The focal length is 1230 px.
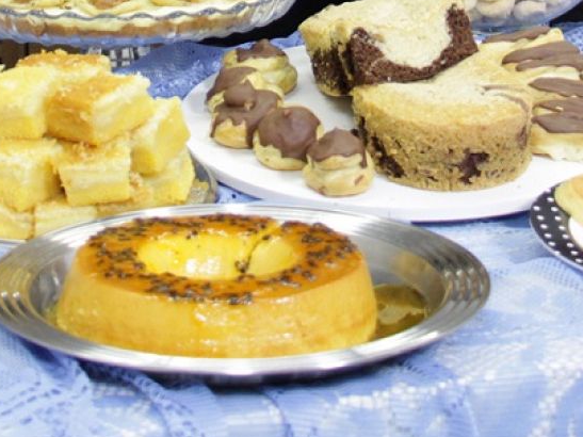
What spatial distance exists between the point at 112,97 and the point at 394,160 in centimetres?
37

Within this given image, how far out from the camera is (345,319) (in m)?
0.98

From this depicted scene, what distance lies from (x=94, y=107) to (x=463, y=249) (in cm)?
38

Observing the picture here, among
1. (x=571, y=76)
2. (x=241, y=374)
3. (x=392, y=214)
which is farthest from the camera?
(x=571, y=76)

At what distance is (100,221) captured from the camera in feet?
3.79

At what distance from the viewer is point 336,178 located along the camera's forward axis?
1.35 meters

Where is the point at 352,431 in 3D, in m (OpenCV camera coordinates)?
(0.05, 0.16, 0.96)

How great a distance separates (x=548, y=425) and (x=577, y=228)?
30 cm

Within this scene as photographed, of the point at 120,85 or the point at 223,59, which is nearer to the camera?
the point at 120,85

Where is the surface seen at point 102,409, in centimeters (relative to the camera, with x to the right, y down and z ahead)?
(-14, 15, 93)

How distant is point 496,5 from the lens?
1952 millimetres

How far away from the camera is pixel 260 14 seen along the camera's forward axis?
1.78 m

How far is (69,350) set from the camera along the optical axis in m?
0.92

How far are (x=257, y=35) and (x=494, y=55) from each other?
124cm

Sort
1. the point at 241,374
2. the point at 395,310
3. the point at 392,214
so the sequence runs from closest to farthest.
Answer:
the point at 241,374, the point at 395,310, the point at 392,214

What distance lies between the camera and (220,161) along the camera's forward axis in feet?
4.84

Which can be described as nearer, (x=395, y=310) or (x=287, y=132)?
(x=395, y=310)

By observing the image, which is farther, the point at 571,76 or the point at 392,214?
the point at 571,76

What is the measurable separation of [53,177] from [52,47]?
162cm

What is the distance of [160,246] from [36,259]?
12 centimetres

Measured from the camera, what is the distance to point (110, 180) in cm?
121

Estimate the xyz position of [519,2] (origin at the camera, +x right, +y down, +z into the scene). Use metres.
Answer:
(0.36, -0.35, 1.98)

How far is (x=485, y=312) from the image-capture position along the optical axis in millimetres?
1108
